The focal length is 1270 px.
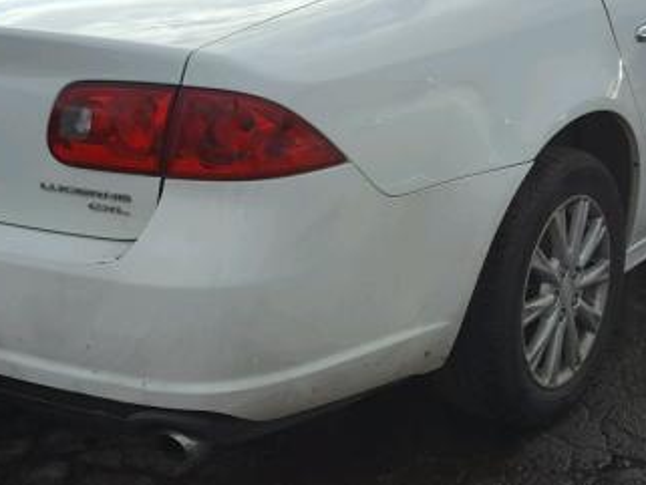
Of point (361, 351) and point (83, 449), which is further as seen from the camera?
point (83, 449)

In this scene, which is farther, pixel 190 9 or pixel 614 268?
pixel 614 268

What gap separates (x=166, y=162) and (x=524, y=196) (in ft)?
3.12

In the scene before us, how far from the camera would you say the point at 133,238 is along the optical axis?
2467 millimetres

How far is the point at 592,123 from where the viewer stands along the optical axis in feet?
10.9

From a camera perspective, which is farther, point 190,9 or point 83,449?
point 83,449

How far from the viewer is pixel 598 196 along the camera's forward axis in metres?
3.25

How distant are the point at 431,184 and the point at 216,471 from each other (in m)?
1.00

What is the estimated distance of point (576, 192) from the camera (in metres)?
3.15

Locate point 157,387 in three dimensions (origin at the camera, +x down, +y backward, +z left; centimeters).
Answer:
(28, -248, 32)

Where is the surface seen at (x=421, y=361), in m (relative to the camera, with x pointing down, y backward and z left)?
(0.26, -2.80, -0.22)

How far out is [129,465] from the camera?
3240 mm

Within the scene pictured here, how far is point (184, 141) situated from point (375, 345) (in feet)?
1.97

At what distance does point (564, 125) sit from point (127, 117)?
1.13 meters

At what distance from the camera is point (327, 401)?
8.72 feet

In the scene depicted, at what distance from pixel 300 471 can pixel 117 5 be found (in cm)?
123

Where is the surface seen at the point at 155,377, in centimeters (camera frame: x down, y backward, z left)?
(26, -247, 32)

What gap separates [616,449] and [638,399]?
31 cm

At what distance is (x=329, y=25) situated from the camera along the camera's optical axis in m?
2.59

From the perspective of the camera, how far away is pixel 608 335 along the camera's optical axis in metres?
3.46

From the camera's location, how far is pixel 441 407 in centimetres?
346
